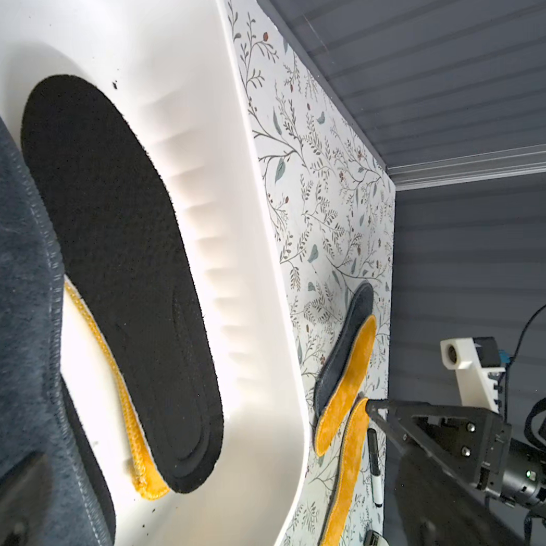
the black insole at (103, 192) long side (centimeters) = 23
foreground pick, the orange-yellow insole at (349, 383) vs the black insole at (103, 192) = black insole
